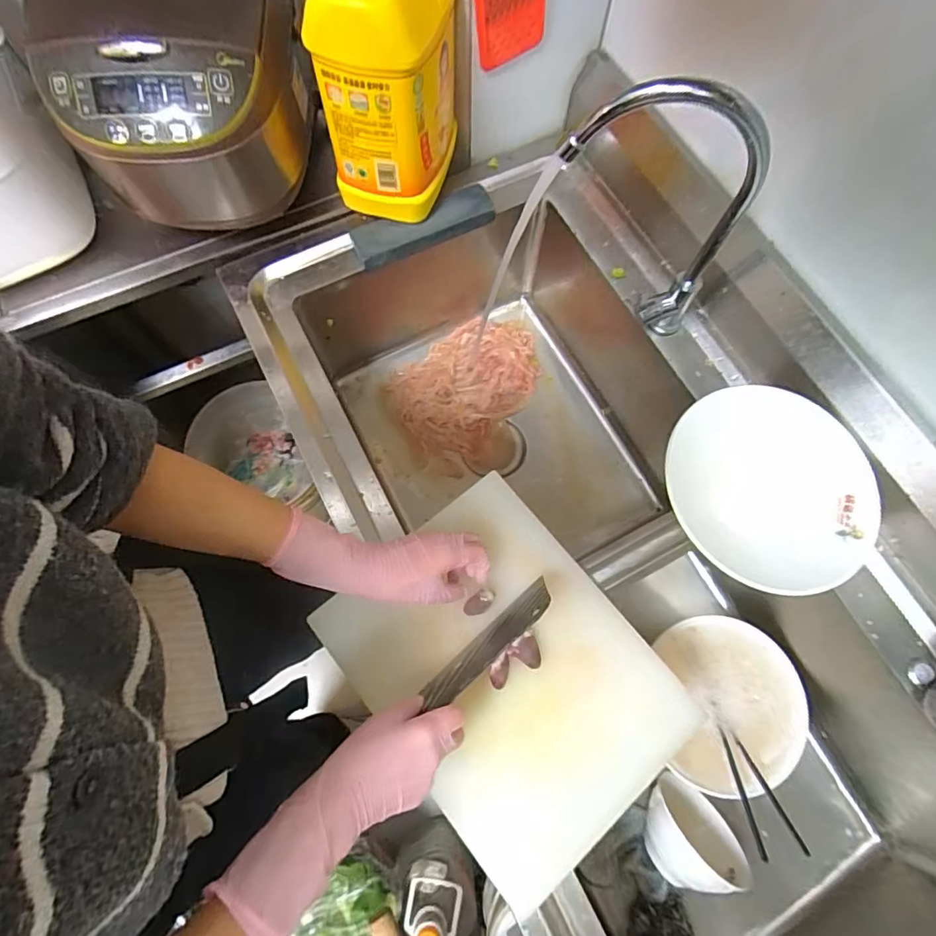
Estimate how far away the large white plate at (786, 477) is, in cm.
56.4
